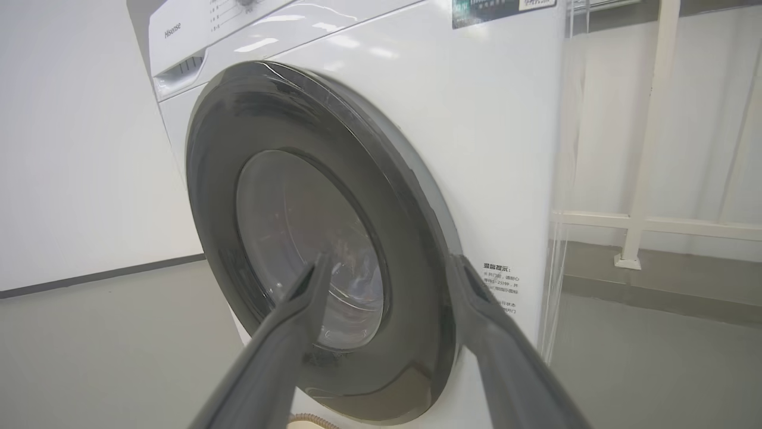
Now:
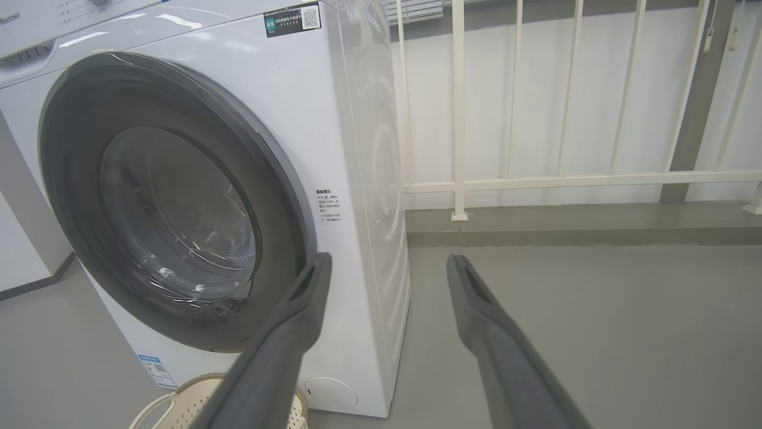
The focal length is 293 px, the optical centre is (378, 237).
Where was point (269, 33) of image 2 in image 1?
[457, 22]
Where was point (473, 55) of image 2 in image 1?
[683, 49]
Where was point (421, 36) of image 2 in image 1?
[606, 27]
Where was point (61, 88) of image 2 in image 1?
[202, 103]
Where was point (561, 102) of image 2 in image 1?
out of view
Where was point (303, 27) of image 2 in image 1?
[521, 7]
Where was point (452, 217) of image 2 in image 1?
[617, 261]
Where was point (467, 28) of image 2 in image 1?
[680, 14]
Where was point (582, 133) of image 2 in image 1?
out of view
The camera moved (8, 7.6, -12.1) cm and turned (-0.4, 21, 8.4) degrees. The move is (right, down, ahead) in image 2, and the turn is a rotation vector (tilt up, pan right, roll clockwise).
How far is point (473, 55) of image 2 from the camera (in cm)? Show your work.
Match in image 1: (683, 49)
Lens distortion: too large to triangulate
Depth by eye ≈ 115.6 cm
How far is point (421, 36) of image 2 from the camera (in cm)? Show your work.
Match in image 1: (606, 27)
Lens distortion: too large to triangulate
Depth by eye ≈ 117.9 cm
